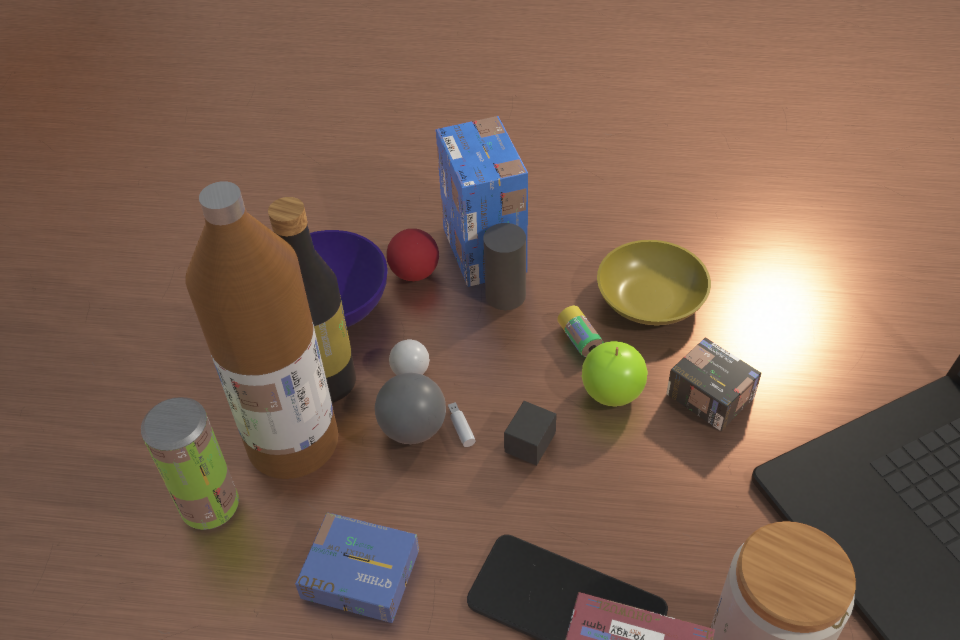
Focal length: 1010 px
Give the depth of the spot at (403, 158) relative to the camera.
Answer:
about 1.239 metres
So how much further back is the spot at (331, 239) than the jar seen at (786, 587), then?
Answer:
about 0.394 metres
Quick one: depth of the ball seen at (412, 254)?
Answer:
about 1.060 metres
